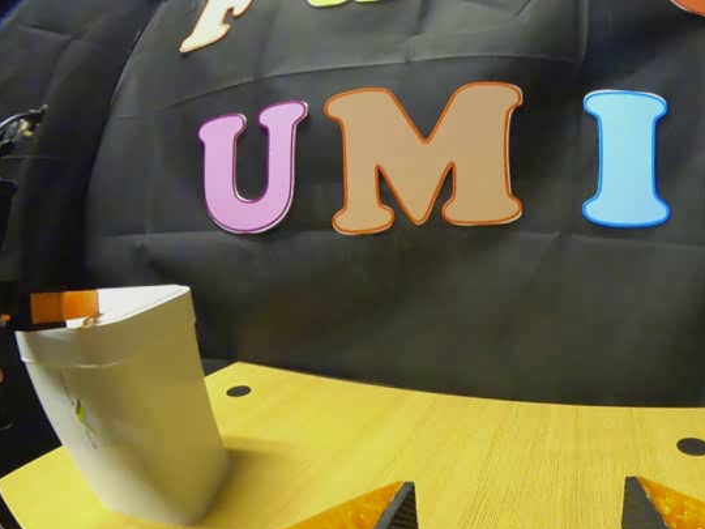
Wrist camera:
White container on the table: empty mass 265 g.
Tell me the distance from the viewpoint to the desktop at (494, 476). In cm, please. Leave out the unit. -> 44.9
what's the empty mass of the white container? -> 265 g
closer one? the surface at (336, 251) / the surface at (434, 474) -> surface at (434, 474)
Compute the norm of the vector from the desktop at (494, 476) to the surface at (701, 359). In cm, please. Leave out the unit. -> 50.1
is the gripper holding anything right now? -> No, nothing between the fingers
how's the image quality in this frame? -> It's well lit and clear enough to read the big letters, though a bit soft.
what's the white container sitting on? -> The white container is on the yellowish wood-look table.
